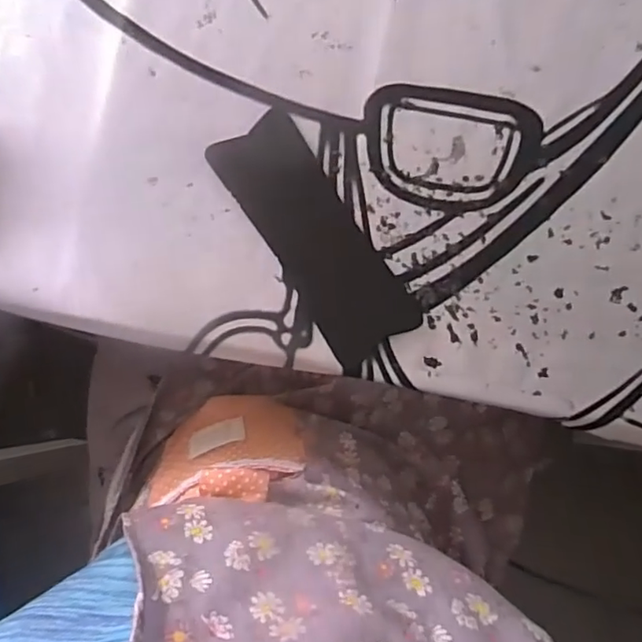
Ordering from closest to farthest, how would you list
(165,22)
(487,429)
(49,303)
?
1. (49,303)
2. (165,22)
3. (487,429)

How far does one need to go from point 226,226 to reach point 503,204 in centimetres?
21.0

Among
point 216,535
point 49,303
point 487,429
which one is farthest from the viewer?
point 487,429

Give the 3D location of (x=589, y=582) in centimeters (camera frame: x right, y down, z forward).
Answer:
(29.5, 28.9, 62.6)

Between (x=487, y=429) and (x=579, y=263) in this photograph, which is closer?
(x=579, y=263)

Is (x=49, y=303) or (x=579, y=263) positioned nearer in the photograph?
(x=49, y=303)

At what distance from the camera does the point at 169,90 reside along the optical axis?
16.92 inches

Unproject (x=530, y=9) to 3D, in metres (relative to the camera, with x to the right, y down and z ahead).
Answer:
(0.159, -0.238, 0.466)

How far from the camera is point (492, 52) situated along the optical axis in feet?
1.532

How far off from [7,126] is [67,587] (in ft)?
1.100

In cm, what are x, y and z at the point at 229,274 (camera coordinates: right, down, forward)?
(-6.9, -3.4, 41.7)

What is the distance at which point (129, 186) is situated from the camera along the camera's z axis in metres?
0.421

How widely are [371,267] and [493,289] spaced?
0.092 meters

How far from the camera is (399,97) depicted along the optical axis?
45.1cm

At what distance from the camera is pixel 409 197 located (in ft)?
1.447

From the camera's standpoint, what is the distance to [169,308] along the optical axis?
0.411m

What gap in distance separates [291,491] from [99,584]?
0.166 m

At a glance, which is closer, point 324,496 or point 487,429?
point 324,496

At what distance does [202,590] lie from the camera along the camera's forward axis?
0.943 ft

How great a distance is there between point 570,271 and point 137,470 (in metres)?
0.423

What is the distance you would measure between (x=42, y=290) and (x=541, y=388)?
37.1 centimetres

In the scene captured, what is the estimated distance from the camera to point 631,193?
46.0 centimetres

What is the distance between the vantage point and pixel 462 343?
423mm
